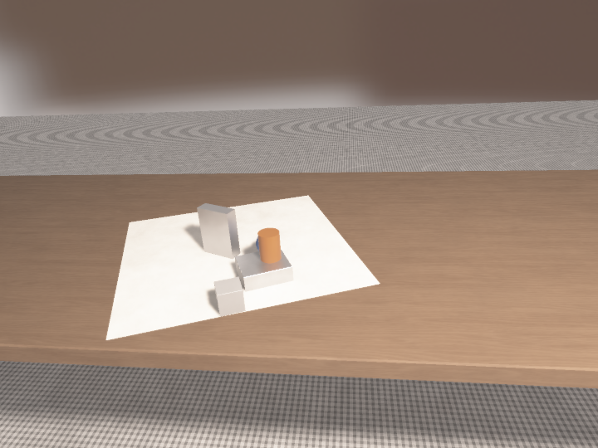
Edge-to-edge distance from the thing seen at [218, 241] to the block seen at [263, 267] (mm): 34
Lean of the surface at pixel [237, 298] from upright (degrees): 0
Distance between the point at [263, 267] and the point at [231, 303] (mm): 86
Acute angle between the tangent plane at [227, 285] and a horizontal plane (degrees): 0
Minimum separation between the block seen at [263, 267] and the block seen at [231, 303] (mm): 13
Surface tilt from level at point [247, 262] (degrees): 0
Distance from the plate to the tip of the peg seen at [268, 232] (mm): 45
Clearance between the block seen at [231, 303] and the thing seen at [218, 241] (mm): 111
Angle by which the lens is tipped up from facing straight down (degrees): 64
